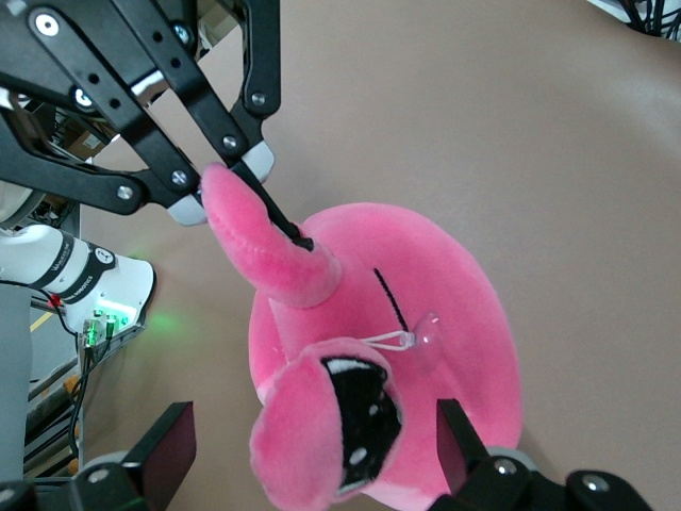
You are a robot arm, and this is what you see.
In a y-up frame laid over the photo, is the y component of the offset vector from the ear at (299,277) toward the pink toy negative or positive?
[a] positive [b] negative
-> b
If y increases upward from the bottom of the image, is the y of the pink toy minus the y of the ear positive or negative?
[a] negative [b] positive
-> a
